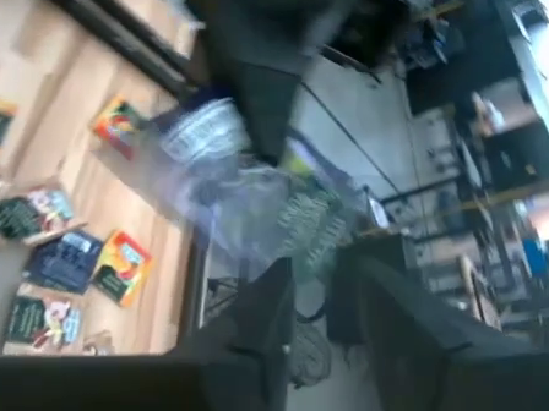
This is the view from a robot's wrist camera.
Q1. How far back from the lens is pixel [478, 143]? Reply in plain English.
A1. Around 2.95 m.

Q2. How far back from the lens is pixel [488, 29]? Reply in plain English.
A2. Around 4.64 m.

Q3. How far back from the lens is pixel [157, 236]? Reply in plain English.
A3. Around 0.55 m.

Q4. How far back from the lens is pixel [490, 103]? Reply in plain English.
A4. Around 4.40 m.

